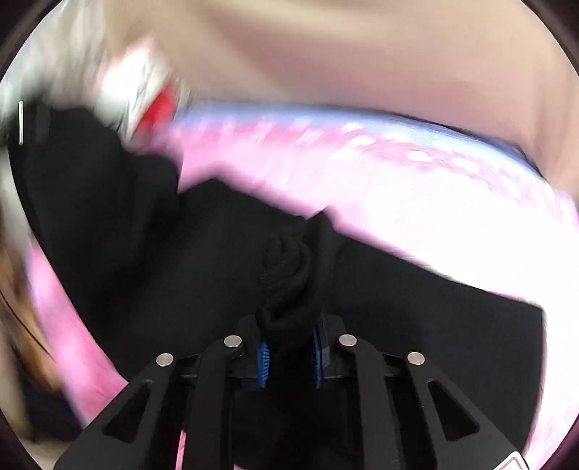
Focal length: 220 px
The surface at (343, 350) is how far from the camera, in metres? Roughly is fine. 0.07 m
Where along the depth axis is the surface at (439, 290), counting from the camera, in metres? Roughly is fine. 0.14 m
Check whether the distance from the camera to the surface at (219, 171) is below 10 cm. no
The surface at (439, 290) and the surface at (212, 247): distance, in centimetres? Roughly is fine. 19 cm
